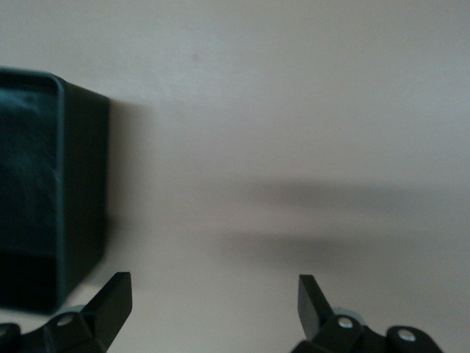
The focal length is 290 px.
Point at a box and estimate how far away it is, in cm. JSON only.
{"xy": [44, 184], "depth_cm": 35.6}
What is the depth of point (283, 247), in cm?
35.6
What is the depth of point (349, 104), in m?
0.323
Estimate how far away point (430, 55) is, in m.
0.308
